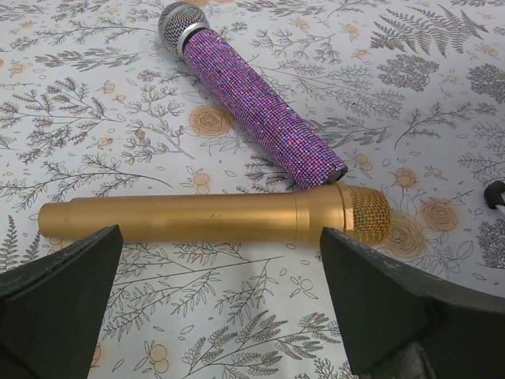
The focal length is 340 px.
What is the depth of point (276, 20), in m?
0.399
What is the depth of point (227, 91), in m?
0.290
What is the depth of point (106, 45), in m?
0.363
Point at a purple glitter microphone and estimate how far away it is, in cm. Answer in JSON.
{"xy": [277, 126], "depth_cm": 26.4}
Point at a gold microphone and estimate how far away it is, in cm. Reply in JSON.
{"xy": [253, 217], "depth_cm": 22.2}
